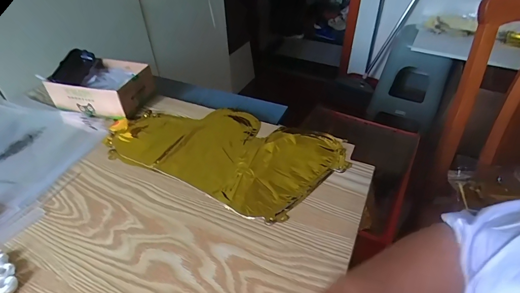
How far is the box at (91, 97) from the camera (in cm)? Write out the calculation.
Edges: (42, 81), (153, 92)
Physical size ≈ 24.5 cm
Apparent size = √((153 - 42)² + (92 - 81)²) = 112 px
Focal length ≈ 300 px
Distance from the camera = focal length · physical size / apparent size = 300 · 24.5 / 112 = 65.6 cm
